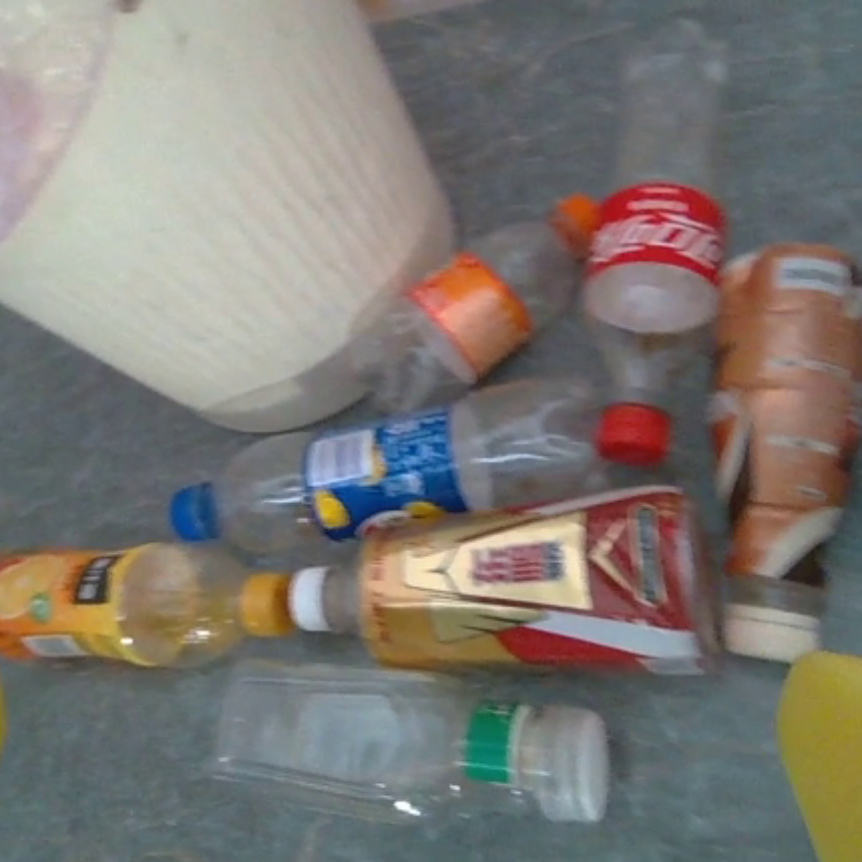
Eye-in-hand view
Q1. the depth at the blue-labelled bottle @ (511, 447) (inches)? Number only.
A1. 14

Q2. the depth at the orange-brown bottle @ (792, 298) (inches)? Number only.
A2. 12

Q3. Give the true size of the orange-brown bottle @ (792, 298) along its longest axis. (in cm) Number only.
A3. 16

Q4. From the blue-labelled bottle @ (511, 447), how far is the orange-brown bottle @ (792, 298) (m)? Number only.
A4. 0.13

